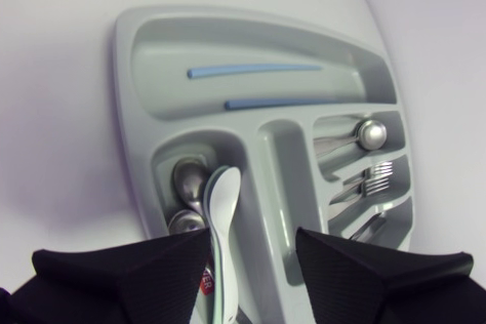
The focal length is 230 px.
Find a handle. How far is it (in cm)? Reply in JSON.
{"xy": [325, 144], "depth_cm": 25.7}
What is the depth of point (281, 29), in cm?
17.3
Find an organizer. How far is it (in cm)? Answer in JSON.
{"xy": [175, 39], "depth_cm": 14.5}
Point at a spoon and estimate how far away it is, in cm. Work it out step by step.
Pixel: (189, 172)
Edge pixels: (186, 203), (193, 158)
Size in pixels = √((193 - 186)² + (203 - 158)²) = 46 px
Real size ≈ 3.0 cm
Depth = focal length × real size / size in pixels = 230 × 3.0 / 46 = 15.0 cm
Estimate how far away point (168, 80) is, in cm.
15.2
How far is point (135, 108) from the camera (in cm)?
11.0
